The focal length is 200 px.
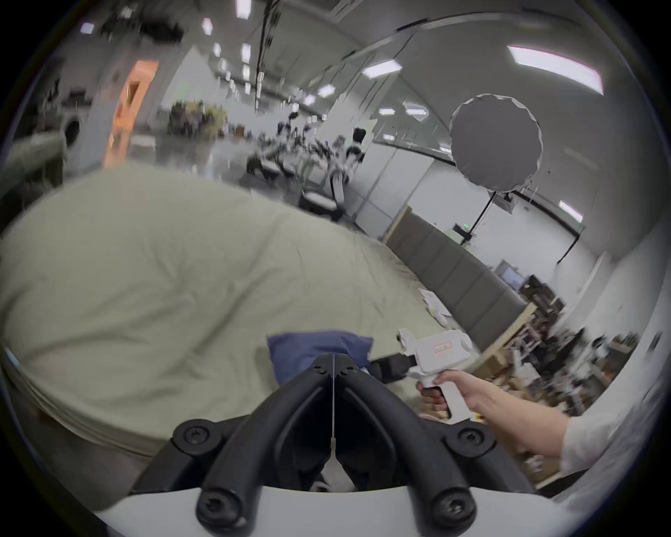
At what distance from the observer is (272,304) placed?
418mm

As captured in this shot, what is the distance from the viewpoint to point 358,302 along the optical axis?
0.62 meters

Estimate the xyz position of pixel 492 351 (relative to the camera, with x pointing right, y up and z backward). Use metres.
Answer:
(0.825, -0.430, -0.771)

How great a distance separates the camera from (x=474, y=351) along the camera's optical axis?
0.79 m

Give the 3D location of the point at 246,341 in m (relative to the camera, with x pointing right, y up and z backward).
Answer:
(-0.154, -0.125, -0.307)

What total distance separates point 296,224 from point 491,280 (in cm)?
107.3

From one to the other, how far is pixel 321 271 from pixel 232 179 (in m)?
3.09

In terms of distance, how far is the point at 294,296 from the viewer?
484 millimetres

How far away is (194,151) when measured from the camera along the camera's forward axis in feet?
10.93

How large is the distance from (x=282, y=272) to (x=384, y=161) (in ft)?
12.77

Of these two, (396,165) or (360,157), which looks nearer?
(360,157)

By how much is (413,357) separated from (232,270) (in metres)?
0.43

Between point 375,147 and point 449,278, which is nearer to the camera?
point 449,278

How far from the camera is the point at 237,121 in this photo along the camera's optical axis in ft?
17.55

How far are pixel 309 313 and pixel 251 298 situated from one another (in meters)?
0.14

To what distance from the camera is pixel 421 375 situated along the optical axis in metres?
0.29

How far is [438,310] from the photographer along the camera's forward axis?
2.881ft

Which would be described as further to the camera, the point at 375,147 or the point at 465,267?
the point at 375,147

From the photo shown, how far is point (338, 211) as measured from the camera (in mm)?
2881

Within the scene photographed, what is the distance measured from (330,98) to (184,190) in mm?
8131

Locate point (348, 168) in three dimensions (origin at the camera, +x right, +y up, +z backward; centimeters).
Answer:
(17.8, 142.7, -257.5)

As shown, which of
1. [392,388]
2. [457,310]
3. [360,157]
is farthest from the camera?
[360,157]

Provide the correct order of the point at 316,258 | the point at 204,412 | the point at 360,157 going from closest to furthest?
the point at 204,412, the point at 316,258, the point at 360,157
